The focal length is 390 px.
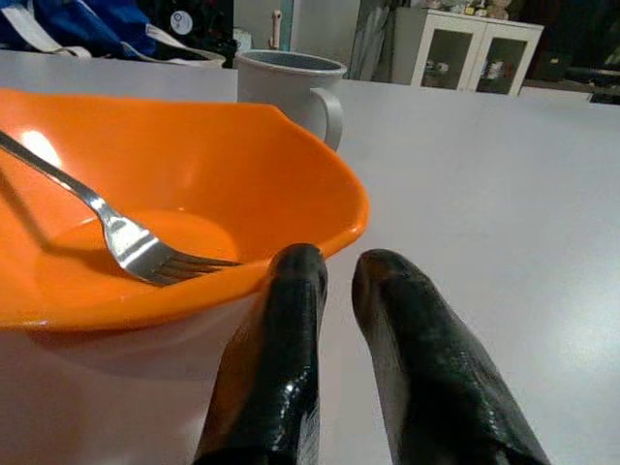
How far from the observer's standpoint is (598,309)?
0.662ft

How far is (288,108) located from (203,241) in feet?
0.40

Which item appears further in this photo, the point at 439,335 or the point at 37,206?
the point at 37,206

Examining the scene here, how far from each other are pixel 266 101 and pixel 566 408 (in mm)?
237

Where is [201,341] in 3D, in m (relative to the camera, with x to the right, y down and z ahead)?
(-0.042, 0.043, 0.152)

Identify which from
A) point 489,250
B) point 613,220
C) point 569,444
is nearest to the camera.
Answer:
point 569,444

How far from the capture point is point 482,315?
0.19 metres

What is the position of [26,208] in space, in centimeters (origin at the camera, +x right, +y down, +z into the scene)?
(-12.9, -1.0, 17.9)

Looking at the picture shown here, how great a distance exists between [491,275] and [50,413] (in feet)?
0.68

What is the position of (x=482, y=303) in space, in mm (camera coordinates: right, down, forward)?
(86, 36, 195)

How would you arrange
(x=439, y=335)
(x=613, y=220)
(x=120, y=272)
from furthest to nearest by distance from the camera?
1. (x=613, y=220)
2. (x=120, y=272)
3. (x=439, y=335)

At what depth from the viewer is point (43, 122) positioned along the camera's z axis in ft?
0.65

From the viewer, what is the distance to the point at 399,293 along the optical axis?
0.246 ft

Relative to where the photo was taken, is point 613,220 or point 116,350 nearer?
point 116,350

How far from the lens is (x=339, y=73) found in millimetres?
270

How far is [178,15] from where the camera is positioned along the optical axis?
0.89 m

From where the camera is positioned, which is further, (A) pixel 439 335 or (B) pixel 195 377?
(B) pixel 195 377

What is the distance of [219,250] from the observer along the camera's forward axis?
19.9 cm

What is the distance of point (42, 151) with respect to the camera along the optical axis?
0.638 ft

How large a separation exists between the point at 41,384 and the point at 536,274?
0.24 m

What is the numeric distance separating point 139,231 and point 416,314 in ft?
0.49

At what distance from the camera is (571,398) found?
5.95 inches

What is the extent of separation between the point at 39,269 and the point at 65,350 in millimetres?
48
